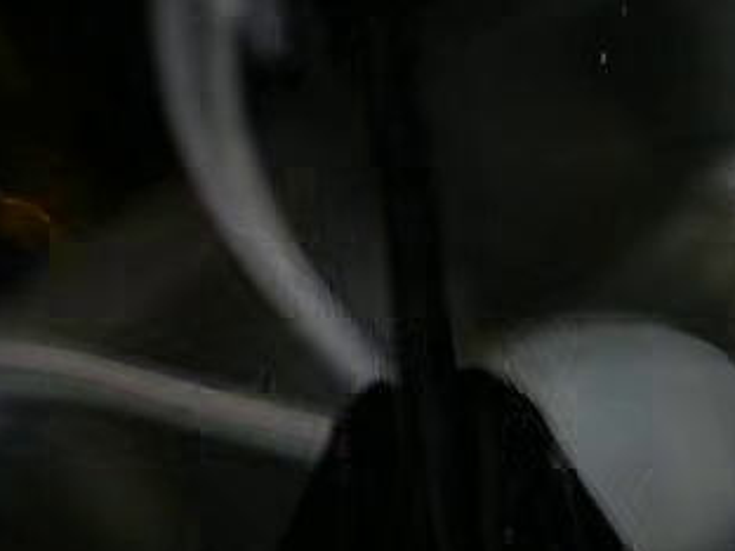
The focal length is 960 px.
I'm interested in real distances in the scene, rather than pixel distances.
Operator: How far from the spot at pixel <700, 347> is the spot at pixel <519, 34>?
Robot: The distance from the spot at pixel <519, 34> to the spot at pixel <700, 347> is 0.177 metres.
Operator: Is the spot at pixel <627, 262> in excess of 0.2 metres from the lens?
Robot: yes
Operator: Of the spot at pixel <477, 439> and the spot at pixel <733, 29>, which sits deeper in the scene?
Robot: Out of the spot at pixel <477, 439> and the spot at pixel <733, 29>, the one further from the camera is the spot at pixel <733, 29>.
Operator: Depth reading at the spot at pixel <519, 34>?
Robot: The spot at pixel <519, 34> has a depth from the camera of 0.482 metres.
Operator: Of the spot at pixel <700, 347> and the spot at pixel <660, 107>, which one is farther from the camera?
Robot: Of the pair the spot at pixel <660, 107> and the spot at pixel <700, 347>, the one farther out is the spot at pixel <660, 107>.
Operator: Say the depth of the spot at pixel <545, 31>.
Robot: The spot at pixel <545, 31> lies at roughly 0.491 metres from the camera.
